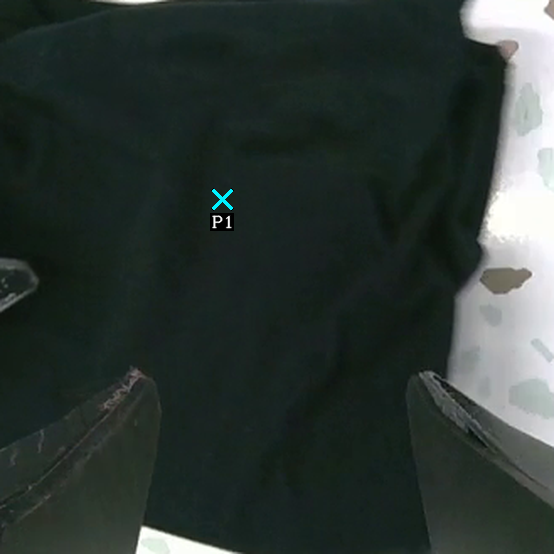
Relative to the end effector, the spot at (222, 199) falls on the left.
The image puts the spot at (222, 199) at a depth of 29 centimeters.
